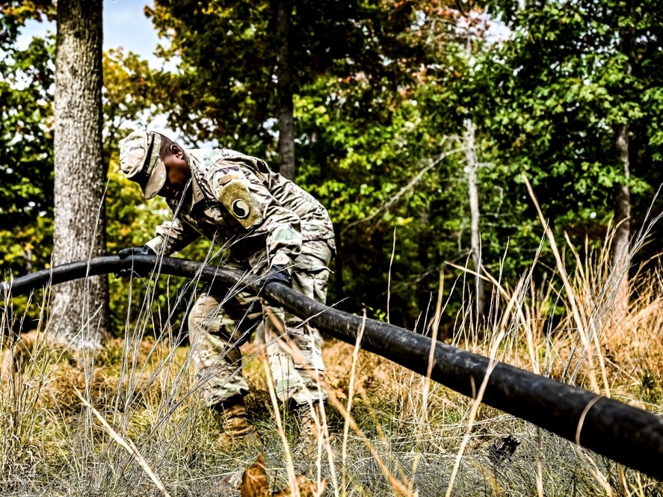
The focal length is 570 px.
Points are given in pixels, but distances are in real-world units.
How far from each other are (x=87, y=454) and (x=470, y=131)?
53.4 ft

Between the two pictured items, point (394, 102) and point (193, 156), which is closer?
point (193, 156)

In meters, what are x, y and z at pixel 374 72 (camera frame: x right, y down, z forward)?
(0.75, -3.13, 10.19)

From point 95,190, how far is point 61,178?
32 cm

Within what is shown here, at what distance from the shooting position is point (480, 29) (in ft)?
52.2

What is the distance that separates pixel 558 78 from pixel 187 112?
22.4 ft

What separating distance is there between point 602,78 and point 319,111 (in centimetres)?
695

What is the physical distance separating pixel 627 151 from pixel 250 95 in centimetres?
666

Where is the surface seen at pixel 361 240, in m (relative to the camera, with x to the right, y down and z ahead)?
(0.99, -0.27, 19.15)

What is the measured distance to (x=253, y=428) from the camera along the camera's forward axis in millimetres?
2956

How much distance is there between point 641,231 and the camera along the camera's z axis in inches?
79.1

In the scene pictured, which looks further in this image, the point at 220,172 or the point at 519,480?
the point at 220,172

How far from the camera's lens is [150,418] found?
2761 mm

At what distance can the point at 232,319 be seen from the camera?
11.0 feet

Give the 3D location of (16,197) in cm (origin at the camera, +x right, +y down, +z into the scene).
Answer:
(-716, -116, 1290)

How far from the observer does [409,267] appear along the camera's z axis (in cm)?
2407

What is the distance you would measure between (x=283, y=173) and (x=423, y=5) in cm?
398

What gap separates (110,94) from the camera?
1284cm

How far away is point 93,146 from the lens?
5645mm

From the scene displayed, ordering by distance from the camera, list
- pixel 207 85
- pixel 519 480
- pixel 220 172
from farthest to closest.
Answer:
pixel 207 85
pixel 220 172
pixel 519 480

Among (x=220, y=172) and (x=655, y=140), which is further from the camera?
(x=655, y=140)

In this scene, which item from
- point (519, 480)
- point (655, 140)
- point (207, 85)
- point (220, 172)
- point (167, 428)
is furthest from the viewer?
point (207, 85)

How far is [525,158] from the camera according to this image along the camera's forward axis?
32.6 ft
